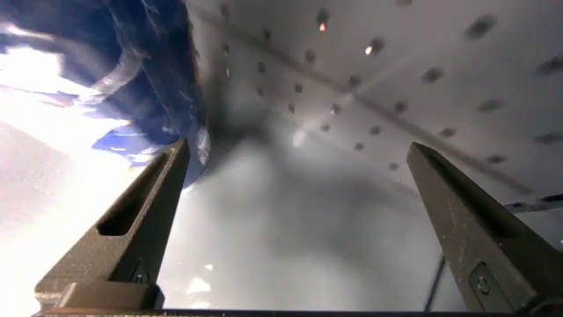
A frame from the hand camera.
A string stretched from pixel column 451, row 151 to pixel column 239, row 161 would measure thirteen centimetres.
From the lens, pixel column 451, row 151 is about fifteen centimetres away.
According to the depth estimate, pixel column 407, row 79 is thirteen centimetres from the camera.
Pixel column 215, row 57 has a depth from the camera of twenty centimetres.
